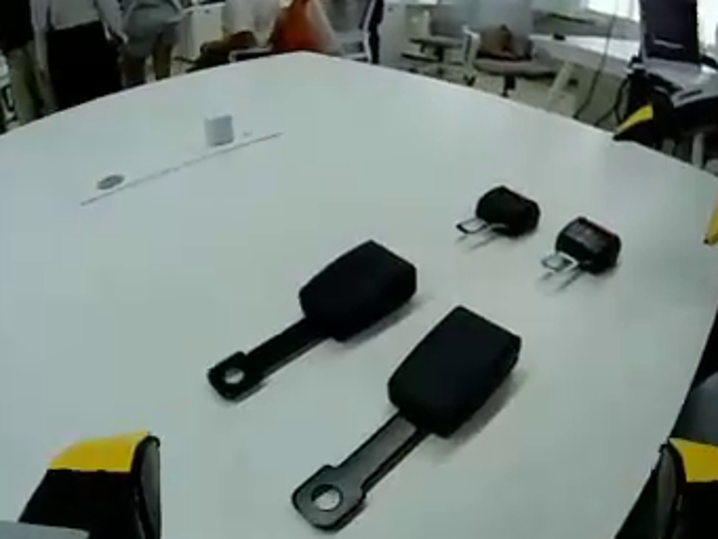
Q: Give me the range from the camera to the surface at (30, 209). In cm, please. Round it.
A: 43 centimetres
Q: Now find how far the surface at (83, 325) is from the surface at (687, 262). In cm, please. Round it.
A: 54 centimetres
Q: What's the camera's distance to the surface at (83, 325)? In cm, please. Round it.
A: 29 centimetres
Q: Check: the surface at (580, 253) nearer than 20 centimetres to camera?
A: No
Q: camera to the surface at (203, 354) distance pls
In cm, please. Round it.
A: 28 centimetres
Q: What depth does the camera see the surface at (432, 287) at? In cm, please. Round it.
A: 34 centimetres
